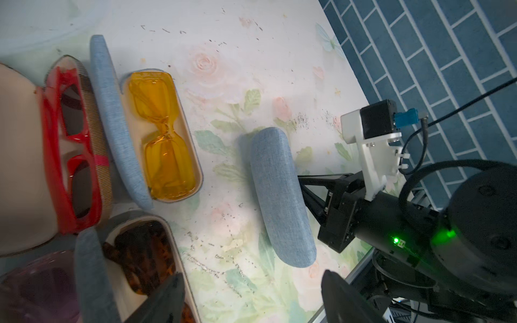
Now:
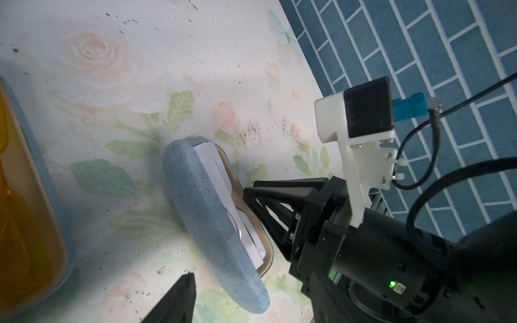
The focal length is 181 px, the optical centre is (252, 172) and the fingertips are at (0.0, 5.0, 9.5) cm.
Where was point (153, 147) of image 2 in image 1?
[236, 126]
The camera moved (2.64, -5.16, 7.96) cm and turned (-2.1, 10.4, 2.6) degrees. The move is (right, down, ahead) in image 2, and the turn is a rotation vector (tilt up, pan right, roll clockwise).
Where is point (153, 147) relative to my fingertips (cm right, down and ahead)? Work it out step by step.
In image 1: (236, 126)
Lens distortion: small
Without the rotation = (236, 126) rotated by (2.1, -10.4, -2.6) degrees = (199, 119)
Shift in x = 199 − 153 = 46 px
Pixels from centre = 199 − 252 = -53 px
Depth = (focal length × move right − pixels from centre × move ahead) / shift = (181 × 2.64 − (-53) × 7.96) / 46 = (477.84 − (-421.88)) / 46 = 899.72 / 46 = 19.6 cm
Right of the camera ≈ -10.8 cm
Down from the camera ≈ -2.5 cm
Offset = (right, down, depth) − fingertips = (-10.8, -2.5, 19.6) − (0.0, 5.0, 9.5) = (-10.8, -7.5, 10.1) cm
If I closed now, would that point be between the fingertips? no
